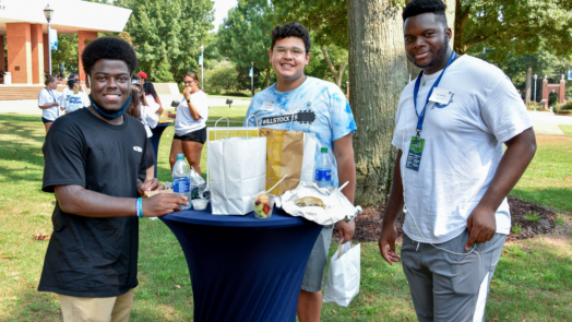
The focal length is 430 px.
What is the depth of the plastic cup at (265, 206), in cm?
197.2
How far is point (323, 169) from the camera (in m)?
2.34
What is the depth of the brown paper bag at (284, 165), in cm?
222.3
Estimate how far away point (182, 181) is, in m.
2.17
